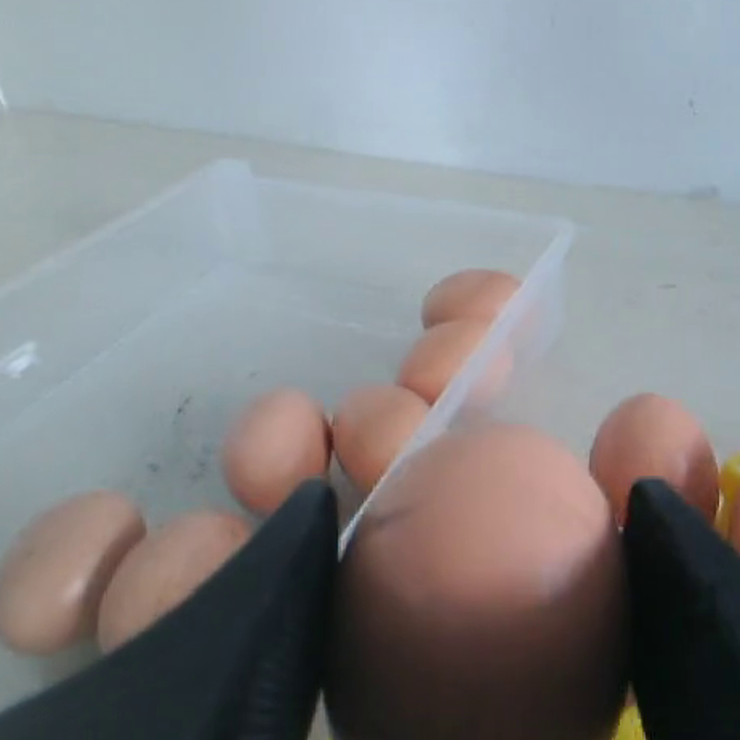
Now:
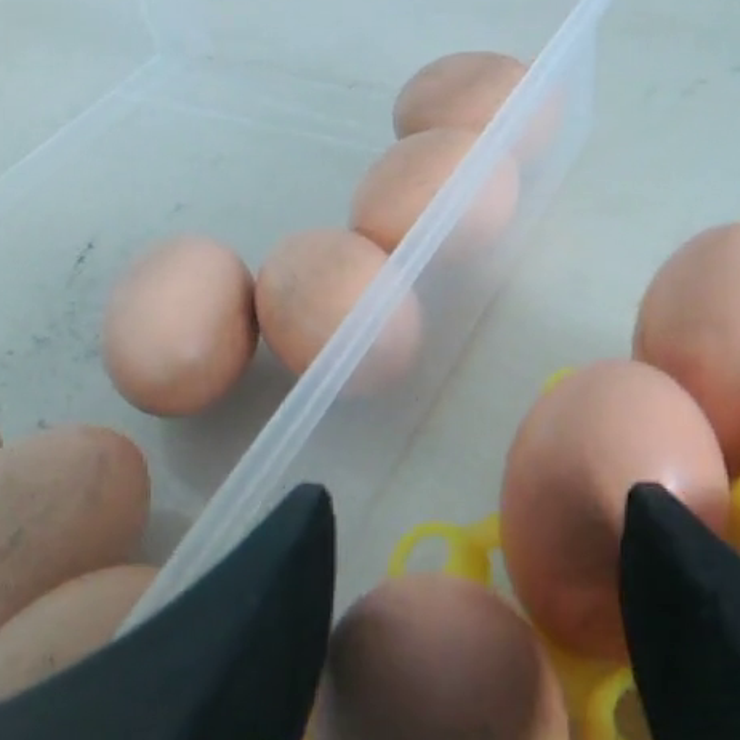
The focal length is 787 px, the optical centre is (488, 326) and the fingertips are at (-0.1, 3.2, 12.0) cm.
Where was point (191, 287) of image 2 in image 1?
[291, 422]
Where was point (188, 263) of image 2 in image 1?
[287, 405]
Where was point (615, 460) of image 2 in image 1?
[590, 524]
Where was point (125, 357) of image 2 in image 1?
[242, 472]
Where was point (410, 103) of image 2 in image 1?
[436, 302]
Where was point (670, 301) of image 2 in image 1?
[608, 443]
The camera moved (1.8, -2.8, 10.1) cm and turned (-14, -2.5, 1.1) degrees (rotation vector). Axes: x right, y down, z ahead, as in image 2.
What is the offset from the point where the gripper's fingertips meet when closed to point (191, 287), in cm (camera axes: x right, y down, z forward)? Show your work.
Same point in image 1: (291, 422)
Lens distortion: small
With the camera's turn undone = (291, 422) rotated by (14, 2.5, -1.1) degrees = (327, 232)
Disparity in x = 327 - 191 = 136 px
Pixels from centre = 327 - 488 = -161 px
Depth = (focal length × move right - pixels from centre × move ahead) / disparity = (787 × 1.8 - (-161) × 10.1) / 136 = (1416.6 - (-1626.1)) / 136 = 3042.7 / 136 = 22.4 cm
Right of the camera = (x - centre x) × depth / focal length = (191 - 488) × 22.4 / 787 = -8.5 cm
Down from the camera = (y - centre y) × depth / focal length = (287 - 326) × 22.4 / 787 = -1.1 cm
From the fingertips = (right, down, depth) - fingertips = (-8.5, -1.1, 22.4) - (-0.1, 3.2, 12.0) = (-8.4, -4.3, 10.4) cm
Between the fingers? no
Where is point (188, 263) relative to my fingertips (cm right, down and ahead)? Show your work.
Same point in image 1: (287, 405)
Lens distortion: small
With the camera's turn undone = (287, 405) rotated by (14, 2.5, -1.1) degrees = (322, 215)
Disparity in x = 322 - 188 = 134 px
Pixels from centre = 322 - 488 = -166 px
Depth = (focal length × move right - pixels from centre × move ahead) / disparity = (787 × 1.8 - (-166) × 10.1) / 134 = (1416.6 - (-1676.6)) / 134 = 3093.2 / 134 = 23.1 cm
Right of the camera = (x - centre x) × depth / focal length = (188 - 488) × 23.1 / 787 = -8.8 cm
Down from the camera = (y - centre y) × depth / focal length = (263 - 326) × 23.1 / 787 = -1.8 cm
From the fingertips = (right, down, depth) - fingertips = (-8.8, -1.8, 23.1) - (-0.1, 3.2, 12.0) = (-8.7, -5.0, 11.1) cm
Between the fingers? no
